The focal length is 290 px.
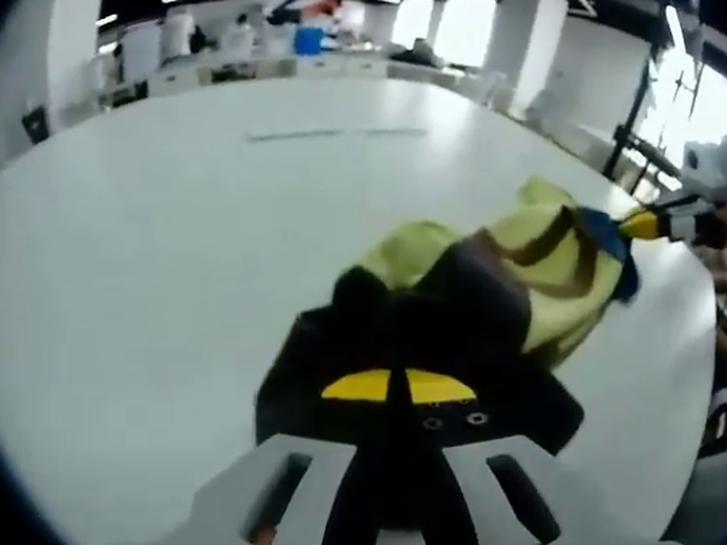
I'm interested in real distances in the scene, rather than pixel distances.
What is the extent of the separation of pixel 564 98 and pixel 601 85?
2.359 ft

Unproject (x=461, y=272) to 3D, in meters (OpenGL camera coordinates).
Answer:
(0.048, 0.000, -0.136)

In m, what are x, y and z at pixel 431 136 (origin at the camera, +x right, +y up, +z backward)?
(0.106, 0.218, -0.415)

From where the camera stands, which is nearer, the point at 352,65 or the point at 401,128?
the point at 401,128

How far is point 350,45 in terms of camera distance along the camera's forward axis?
408.1 centimetres

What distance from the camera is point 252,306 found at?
0.16 m

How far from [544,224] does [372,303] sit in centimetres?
17.7

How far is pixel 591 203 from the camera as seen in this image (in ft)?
1.10

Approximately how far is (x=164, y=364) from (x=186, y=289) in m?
0.05

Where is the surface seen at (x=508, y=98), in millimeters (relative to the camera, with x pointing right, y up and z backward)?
(1851, 2264, -2887)

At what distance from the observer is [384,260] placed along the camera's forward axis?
0.15m

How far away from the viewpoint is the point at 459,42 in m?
3.81

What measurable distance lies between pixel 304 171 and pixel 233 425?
24.3cm

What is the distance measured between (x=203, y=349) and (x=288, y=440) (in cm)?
9.3

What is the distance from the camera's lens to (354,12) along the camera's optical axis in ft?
12.96

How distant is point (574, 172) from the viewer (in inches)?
17.15

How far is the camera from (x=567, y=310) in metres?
0.14

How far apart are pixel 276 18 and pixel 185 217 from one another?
606.0 cm

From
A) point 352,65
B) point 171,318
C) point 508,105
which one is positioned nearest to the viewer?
point 171,318

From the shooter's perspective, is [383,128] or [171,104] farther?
[171,104]

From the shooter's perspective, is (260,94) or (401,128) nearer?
(401,128)

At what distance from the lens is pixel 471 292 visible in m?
0.13

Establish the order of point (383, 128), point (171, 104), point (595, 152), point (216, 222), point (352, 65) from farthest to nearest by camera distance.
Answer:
point (352, 65), point (595, 152), point (171, 104), point (383, 128), point (216, 222)
